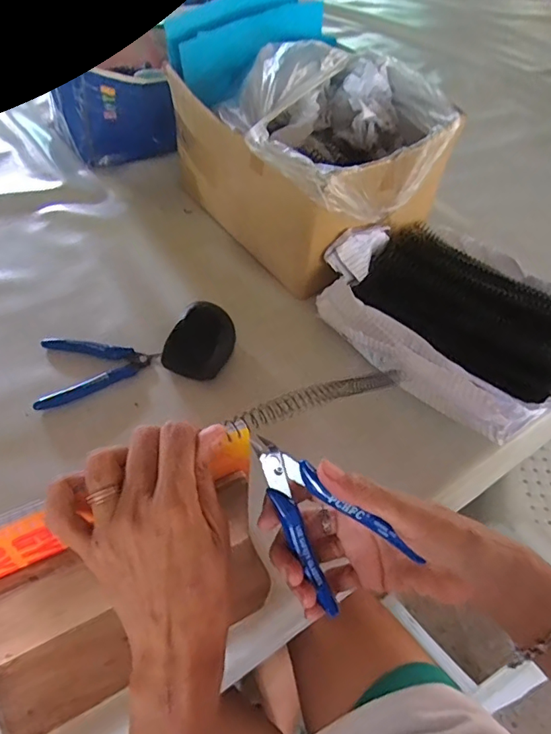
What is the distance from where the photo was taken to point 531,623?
0.30 m

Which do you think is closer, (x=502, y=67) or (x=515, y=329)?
(x=515, y=329)

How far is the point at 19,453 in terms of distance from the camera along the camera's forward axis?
1.450 feet

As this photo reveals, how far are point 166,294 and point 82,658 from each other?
1.173ft

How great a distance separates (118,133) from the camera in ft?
2.20

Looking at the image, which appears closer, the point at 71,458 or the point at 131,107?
the point at 71,458

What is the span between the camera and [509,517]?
706mm

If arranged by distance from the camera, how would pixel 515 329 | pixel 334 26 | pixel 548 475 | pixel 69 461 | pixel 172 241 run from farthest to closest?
pixel 334 26
pixel 548 475
pixel 172 241
pixel 515 329
pixel 69 461

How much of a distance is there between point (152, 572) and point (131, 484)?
0.150ft

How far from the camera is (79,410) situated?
47.5 centimetres

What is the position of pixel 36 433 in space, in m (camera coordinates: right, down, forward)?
(-0.218, 0.060, 0.455)

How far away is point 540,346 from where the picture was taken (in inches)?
19.09

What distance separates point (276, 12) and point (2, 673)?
69.6 centimetres

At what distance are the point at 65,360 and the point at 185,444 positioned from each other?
0.933 ft

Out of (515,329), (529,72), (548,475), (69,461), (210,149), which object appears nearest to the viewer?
(69,461)

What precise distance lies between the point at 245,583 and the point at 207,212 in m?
0.47

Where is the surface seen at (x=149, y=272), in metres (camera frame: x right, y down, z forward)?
(-0.147, -0.110, 0.584)

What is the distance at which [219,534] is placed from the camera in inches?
10.81

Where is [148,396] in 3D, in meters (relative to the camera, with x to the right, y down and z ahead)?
(-0.124, 0.029, 0.488)

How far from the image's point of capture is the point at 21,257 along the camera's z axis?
23.13 inches

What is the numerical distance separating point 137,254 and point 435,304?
350 mm

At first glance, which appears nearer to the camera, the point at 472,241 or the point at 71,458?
the point at 71,458

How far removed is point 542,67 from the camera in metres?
0.97
